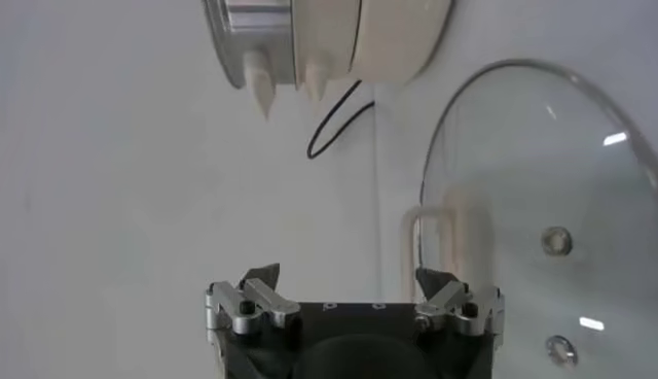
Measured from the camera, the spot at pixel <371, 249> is 60.8 cm away.
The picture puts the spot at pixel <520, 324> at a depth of 21.6 cm.
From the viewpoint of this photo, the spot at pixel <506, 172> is 22.9 cm away.
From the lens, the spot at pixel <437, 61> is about 34.8 cm away.
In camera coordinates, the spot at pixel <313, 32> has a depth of 29.3 cm.
